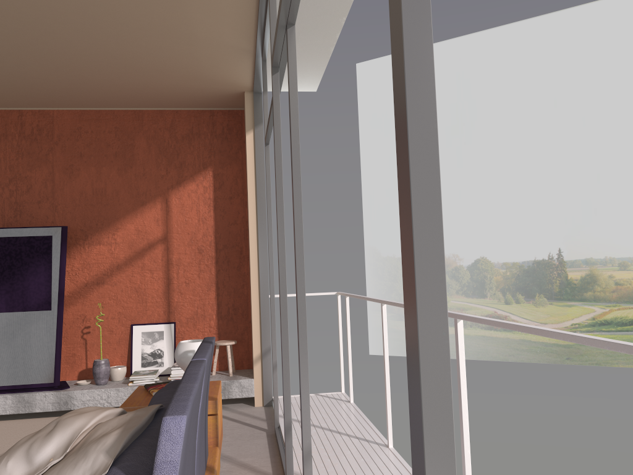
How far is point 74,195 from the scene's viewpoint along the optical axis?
19.2 feet

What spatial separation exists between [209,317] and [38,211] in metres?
2.11

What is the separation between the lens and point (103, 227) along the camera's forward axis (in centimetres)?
586

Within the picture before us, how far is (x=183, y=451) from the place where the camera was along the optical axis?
1.54 meters

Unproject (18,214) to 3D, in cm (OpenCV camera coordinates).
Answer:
(-313, -24, 575)

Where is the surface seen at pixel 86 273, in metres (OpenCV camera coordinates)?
(-2.44, 0.38, 5.81)

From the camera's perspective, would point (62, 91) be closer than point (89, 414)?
No

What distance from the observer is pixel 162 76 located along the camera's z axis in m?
5.07

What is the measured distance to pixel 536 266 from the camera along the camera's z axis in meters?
20.0

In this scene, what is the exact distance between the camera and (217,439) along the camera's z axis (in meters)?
3.22

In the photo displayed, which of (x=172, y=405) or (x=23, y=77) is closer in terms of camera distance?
(x=172, y=405)

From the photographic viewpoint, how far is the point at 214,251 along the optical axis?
6.00 metres

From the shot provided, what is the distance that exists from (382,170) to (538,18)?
26.5 ft

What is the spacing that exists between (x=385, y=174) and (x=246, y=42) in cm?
1924

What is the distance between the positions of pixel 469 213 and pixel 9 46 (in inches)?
748

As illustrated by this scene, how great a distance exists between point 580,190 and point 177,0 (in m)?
18.7

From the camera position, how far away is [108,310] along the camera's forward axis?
19.1 ft

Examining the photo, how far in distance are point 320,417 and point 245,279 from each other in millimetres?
1945

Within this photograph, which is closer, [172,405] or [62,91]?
[172,405]

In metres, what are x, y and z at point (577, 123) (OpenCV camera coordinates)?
(9.25, -4.04, 19.42)

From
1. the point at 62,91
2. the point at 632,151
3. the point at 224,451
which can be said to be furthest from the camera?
the point at 632,151

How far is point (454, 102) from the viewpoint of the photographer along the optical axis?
2181cm

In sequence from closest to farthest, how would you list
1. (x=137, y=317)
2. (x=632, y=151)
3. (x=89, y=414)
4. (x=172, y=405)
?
1. (x=172, y=405)
2. (x=89, y=414)
3. (x=137, y=317)
4. (x=632, y=151)
